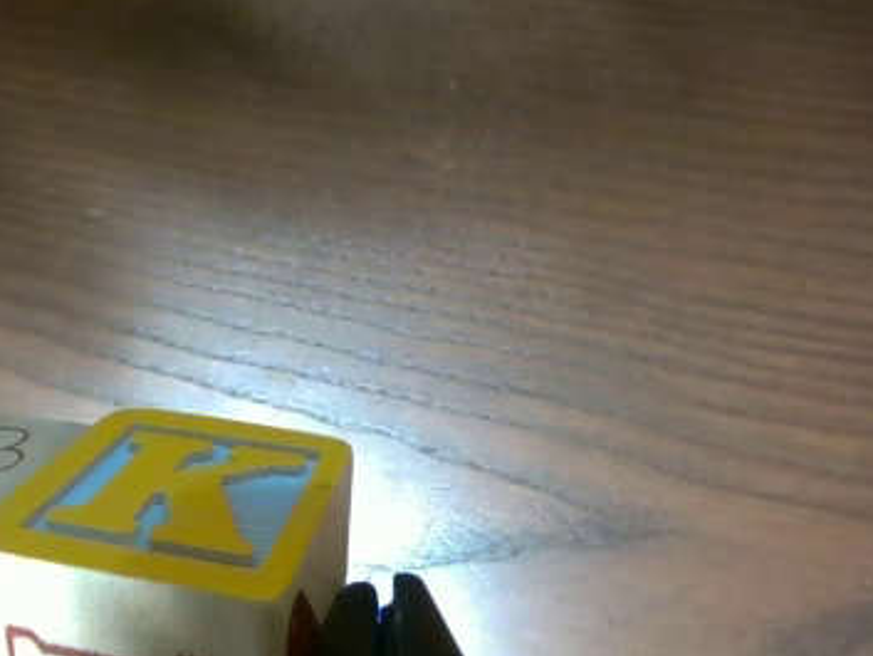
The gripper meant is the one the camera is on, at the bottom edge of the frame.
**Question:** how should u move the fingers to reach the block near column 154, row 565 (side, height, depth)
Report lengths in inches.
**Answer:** left by 0.8 inches; up by 0.9 inches; back by 0.5 inches

